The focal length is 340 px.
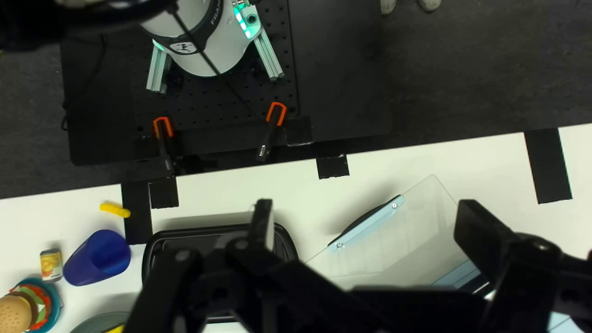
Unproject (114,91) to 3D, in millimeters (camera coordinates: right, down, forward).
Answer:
(-349, -144, 646)

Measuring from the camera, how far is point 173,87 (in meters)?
0.63

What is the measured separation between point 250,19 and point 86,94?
0.36m

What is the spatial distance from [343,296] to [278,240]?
47.5cm

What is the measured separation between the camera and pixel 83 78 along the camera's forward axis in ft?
2.14

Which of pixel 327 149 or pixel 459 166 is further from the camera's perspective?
pixel 327 149

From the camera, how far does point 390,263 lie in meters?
0.54

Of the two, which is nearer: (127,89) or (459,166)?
(459,166)

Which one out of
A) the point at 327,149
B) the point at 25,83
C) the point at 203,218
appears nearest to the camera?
the point at 203,218

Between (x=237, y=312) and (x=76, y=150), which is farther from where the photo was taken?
(x=76, y=150)

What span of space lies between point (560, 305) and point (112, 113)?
27.82 inches

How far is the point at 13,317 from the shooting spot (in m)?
0.55

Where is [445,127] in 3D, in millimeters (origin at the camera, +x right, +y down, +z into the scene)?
(570, -152, 1306)

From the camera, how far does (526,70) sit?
1.28m

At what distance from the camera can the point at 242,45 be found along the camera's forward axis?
1.852 ft

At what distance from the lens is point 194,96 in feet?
2.06

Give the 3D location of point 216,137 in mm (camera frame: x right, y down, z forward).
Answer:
(-150, -56, 627)

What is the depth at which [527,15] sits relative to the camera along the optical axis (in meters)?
1.27

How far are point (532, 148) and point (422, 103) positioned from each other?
0.82 m

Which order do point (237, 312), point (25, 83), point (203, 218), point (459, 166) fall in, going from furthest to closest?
1. point (25, 83)
2. point (203, 218)
3. point (459, 166)
4. point (237, 312)

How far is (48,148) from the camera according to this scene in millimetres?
1491

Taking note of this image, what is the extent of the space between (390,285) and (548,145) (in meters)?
0.33

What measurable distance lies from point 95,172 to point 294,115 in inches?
47.24
